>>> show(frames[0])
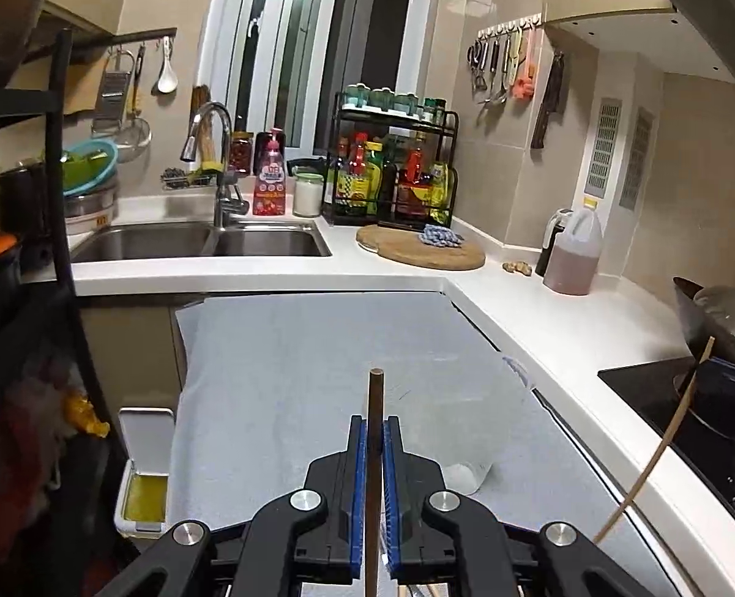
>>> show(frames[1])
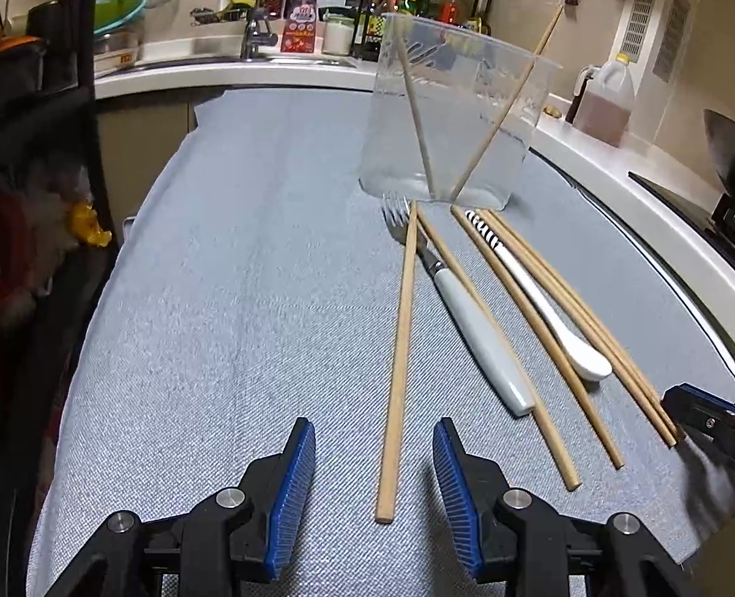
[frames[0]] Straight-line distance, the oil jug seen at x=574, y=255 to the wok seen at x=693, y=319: 42.7 cm.
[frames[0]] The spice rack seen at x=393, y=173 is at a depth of 119.3 cm.
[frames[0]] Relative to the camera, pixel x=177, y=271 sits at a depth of 68.5 cm.
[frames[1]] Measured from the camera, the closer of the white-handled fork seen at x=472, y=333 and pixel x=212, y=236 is the white-handled fork seen at x=472, y=333.
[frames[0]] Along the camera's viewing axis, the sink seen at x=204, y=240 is 99.1 cm out.
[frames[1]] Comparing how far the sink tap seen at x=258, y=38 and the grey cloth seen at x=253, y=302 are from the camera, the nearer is the grey cloth.
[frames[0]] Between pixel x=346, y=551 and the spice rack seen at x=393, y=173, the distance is 122.8 cm.
